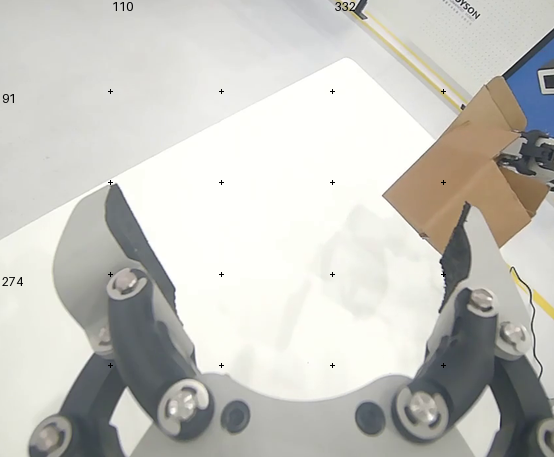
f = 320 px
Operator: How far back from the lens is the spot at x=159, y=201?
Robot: ~358 mm
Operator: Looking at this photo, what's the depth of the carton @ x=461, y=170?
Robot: ~272 mm
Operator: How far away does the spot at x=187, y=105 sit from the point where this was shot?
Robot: ~1295 mm
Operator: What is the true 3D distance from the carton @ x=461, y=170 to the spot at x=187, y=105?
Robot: ~1247 mm
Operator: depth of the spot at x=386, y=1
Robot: ~2606 mm
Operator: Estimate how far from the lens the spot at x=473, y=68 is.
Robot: ~2517 mm
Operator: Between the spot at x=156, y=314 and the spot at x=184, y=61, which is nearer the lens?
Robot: The spot at x=156, y=314
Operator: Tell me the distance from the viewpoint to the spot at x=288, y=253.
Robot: ~407 mm
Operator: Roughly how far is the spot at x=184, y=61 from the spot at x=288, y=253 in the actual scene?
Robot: ~1363 mm
